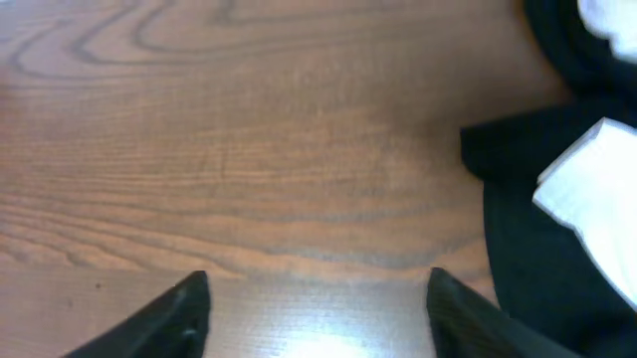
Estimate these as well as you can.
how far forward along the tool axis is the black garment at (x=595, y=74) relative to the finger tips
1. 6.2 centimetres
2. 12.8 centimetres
2
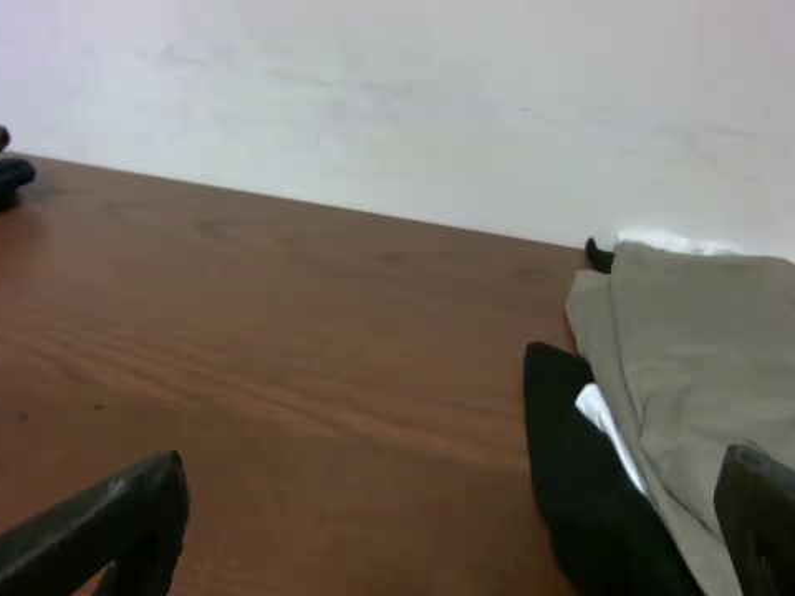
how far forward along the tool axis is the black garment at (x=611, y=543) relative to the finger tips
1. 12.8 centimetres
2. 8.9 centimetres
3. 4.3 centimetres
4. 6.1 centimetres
1
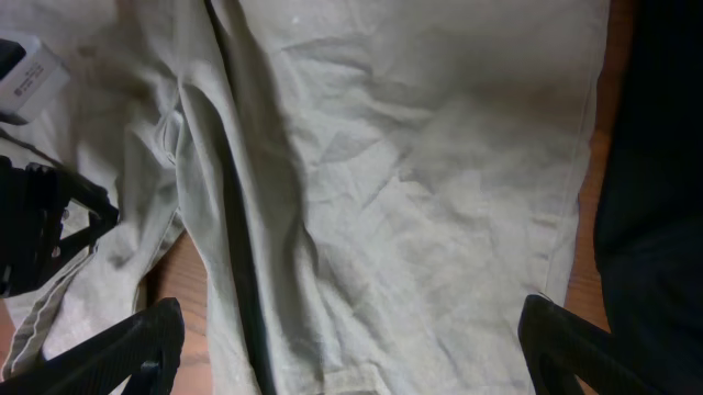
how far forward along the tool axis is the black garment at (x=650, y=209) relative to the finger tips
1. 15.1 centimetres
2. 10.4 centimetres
2
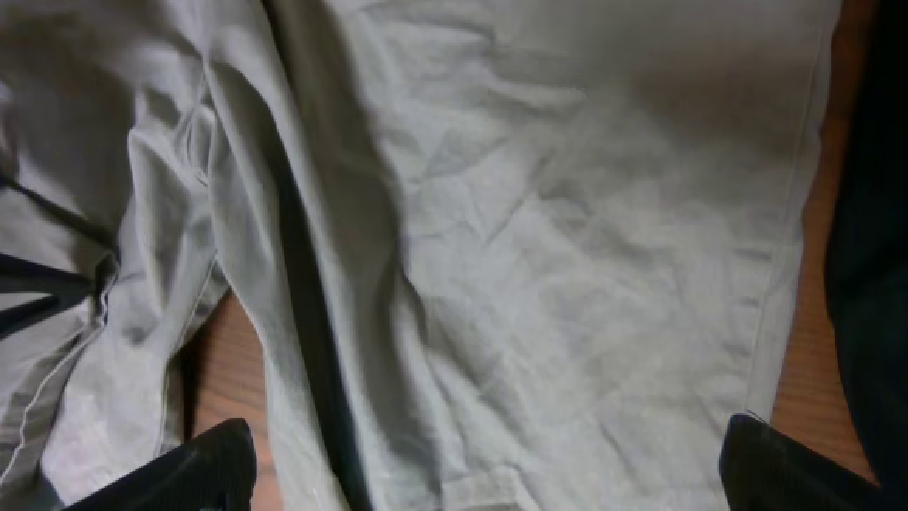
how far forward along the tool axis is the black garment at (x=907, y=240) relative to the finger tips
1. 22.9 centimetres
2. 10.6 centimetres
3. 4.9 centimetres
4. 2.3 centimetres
2
